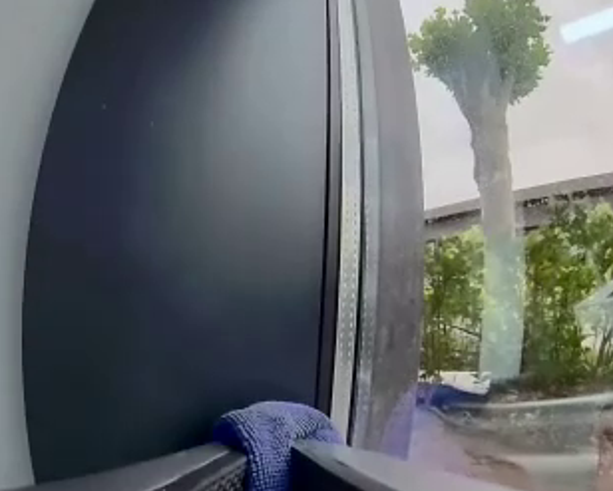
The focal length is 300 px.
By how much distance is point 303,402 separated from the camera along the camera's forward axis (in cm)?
11.7

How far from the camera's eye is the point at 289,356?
11.7cm

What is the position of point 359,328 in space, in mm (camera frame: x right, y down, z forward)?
(26, 39, 139)

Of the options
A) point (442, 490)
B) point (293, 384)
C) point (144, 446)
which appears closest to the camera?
point (442, 490)

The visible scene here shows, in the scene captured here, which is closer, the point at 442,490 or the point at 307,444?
the point at 442,490

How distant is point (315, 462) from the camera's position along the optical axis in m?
0.076

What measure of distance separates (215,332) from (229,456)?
43mm

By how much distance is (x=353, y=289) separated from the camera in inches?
5.53

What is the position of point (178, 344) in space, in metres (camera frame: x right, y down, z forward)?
(-0.044, 0.033, 0.092)

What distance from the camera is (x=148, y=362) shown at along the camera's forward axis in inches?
3.36

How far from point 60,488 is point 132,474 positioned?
0.065 feet

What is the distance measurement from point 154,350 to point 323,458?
65 millimetres

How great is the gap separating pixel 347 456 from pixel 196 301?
72 mm

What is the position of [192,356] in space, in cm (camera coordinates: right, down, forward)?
(-4.0, 3.8, 9.4)

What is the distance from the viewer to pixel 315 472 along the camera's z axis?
74 millimetres

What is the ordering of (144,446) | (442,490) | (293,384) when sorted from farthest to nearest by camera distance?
(293,384), (144,446), (442,490)

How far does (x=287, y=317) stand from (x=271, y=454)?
53 millimetres

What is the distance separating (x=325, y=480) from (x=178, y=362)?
61 millimetres

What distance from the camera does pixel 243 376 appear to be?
0.341 feet

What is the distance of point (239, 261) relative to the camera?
110mm

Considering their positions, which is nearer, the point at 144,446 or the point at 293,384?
the point at 144,446

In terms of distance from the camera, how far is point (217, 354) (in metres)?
0.100
